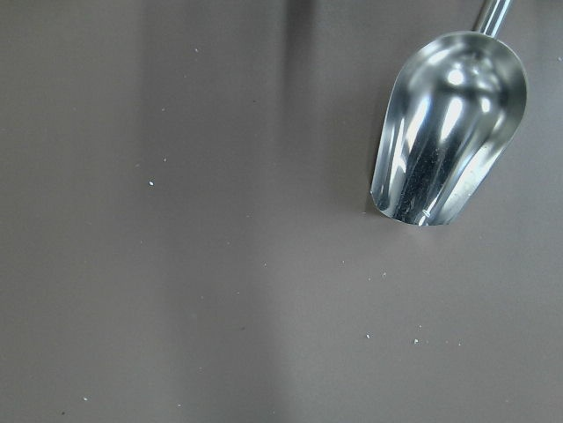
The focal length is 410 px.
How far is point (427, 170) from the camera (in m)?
0.318
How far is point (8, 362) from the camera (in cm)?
35.9
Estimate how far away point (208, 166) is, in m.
0.346
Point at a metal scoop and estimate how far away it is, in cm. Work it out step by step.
Position in the image: (456, 107)
Opposite edges: (393, 90), (514, 130)
Size in pixels = √((514 − 393)² + (130 − 90)²) = 127 px
Actual size ≈ 9.7 cm
Distance from the camera = focal length × actual size ÷ size in pixels = 410 × 9.7 ÷ 127 = 31.3 cm
